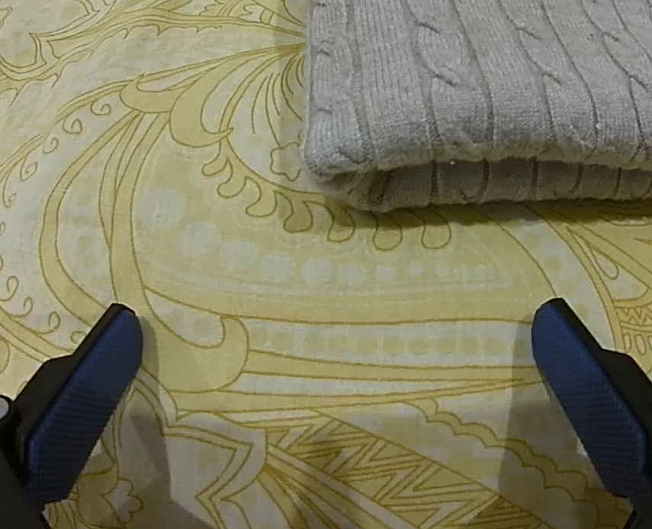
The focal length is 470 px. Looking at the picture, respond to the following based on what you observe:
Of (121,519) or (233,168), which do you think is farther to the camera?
(233,168)

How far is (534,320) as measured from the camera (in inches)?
4.48

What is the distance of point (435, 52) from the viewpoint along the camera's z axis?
0.350ft

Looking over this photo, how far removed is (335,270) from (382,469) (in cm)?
5.3

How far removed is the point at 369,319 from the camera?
12.0cm

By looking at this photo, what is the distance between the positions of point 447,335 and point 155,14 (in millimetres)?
161

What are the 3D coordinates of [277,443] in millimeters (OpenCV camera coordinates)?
(-12, 45, 110)

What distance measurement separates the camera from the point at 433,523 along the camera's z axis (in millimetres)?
101

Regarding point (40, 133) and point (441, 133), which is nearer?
point (441, 133)

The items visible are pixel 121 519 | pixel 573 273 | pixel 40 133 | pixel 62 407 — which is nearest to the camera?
pixel 62 407

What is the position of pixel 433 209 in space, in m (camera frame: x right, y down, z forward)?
(0.031, -0.015, 0.131)

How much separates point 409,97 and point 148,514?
0.406 feet

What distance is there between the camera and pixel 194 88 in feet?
0.486

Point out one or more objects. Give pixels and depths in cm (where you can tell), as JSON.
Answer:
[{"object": "grey cable-knit sweater", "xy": [555, 17]}, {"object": "yellow patterned bedsheet", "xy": [111, 141], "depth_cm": 14.0}]

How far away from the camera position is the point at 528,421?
0.109 metres

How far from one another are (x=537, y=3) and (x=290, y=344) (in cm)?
11.7

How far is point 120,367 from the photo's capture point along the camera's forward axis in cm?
10.3

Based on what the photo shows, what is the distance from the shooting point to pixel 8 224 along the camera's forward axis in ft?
0.430
